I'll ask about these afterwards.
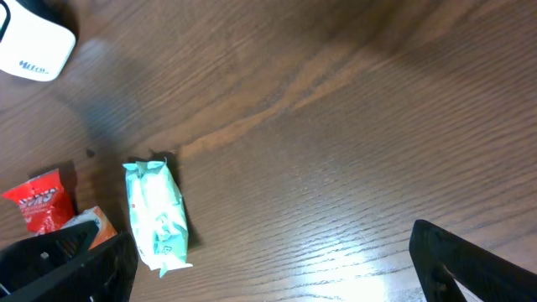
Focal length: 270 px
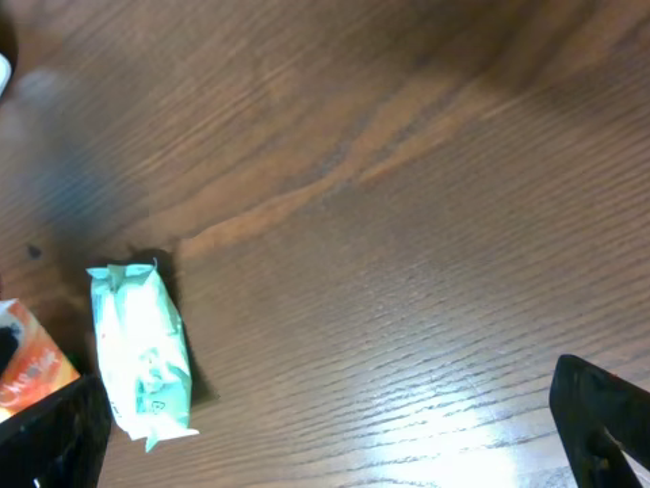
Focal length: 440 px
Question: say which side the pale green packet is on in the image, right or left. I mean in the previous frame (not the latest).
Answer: left

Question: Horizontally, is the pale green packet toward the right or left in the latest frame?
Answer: left

